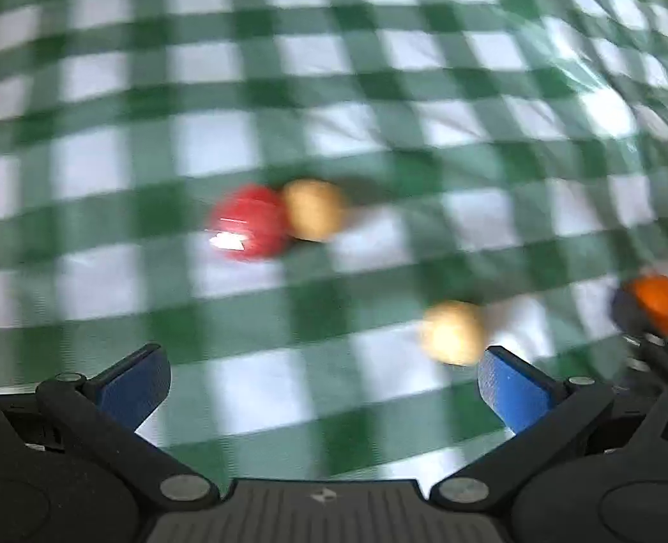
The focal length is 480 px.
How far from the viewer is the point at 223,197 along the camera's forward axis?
20.2 centimetres

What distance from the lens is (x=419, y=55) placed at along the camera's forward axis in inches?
9.93

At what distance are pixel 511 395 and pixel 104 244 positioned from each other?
16.8 centimetres

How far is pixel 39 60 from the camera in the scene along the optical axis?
209mm

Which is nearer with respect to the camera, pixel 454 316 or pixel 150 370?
pixel 150 370

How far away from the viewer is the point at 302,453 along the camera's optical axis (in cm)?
17.7

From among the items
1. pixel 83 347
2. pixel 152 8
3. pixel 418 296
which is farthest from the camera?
pixel 152 8

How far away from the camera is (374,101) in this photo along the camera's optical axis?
9.14 inches

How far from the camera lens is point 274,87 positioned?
227 mm

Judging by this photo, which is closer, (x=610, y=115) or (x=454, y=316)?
(x=454, y=316)

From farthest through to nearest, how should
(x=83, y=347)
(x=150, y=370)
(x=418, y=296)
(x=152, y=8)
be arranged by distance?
(x=152, y=8) > (x=418, y=296) > (x=83, y=347) > (x=150, y=370)

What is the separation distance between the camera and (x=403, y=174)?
22.1 centimetres

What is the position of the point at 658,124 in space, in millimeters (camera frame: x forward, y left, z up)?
(265, -229, 98)

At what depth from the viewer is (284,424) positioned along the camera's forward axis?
0.180 metres

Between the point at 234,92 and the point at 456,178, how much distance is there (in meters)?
0.118

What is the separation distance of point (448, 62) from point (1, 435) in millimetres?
274

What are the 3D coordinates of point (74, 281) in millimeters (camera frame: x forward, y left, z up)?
(182, 111, -6)

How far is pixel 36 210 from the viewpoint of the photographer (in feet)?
0.611

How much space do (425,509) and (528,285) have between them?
0.179 m

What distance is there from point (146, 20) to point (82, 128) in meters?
0.081

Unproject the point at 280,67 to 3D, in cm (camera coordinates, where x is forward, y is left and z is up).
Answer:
(23.3, 2.8, 10.7)

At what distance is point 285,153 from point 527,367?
144 millimetres

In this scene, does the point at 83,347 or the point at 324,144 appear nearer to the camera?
the point at 83,347
